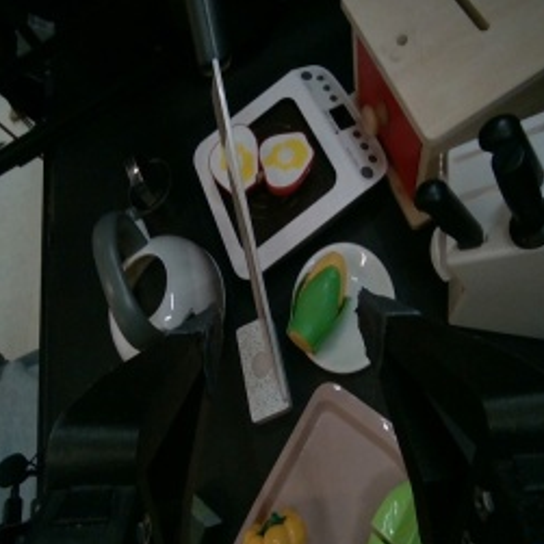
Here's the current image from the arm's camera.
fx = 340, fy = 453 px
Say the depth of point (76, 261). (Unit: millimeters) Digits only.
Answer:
481
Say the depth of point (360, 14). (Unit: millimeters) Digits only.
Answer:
322
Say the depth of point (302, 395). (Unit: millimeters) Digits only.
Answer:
352
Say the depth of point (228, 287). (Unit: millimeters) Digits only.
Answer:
405
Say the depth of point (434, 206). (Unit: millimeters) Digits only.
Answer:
207
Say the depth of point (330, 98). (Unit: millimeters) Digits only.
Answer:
419
